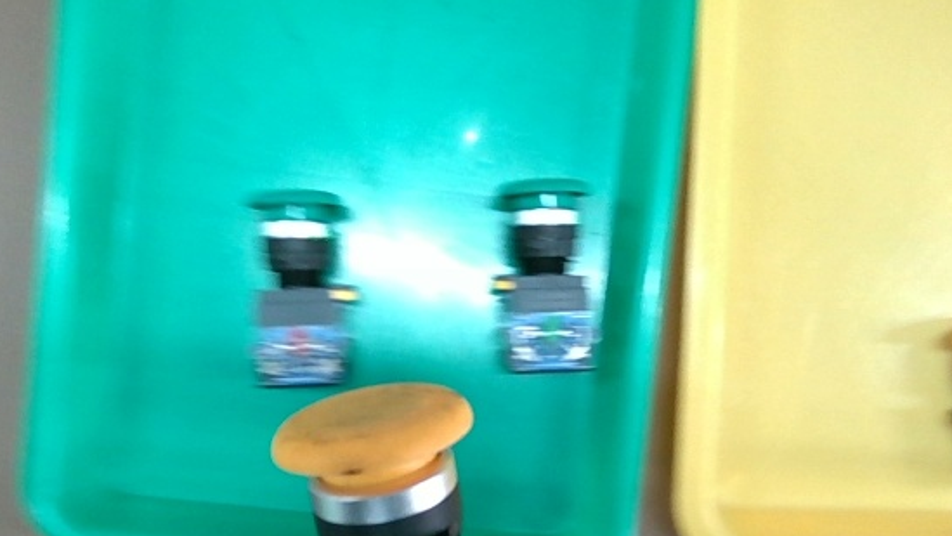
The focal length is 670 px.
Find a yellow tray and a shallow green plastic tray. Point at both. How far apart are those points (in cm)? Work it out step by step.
Yellow tray: at (850, 202), depth: about 30.1 cm
Shallow green plastic tray: at (399, 78), depth: about 28.9 cm
Gap in the image plane: about 20.9 cm
Depth gap = 30.1 - 28.9 = 1.2 cm
Distance = sqrt(gap in the image plane^2 + depth gap^2) = sqrt(20.9^2 + 1.2^2) = 20.9 cm
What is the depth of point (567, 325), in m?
0.270
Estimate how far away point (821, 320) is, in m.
0.304
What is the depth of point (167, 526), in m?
0.280
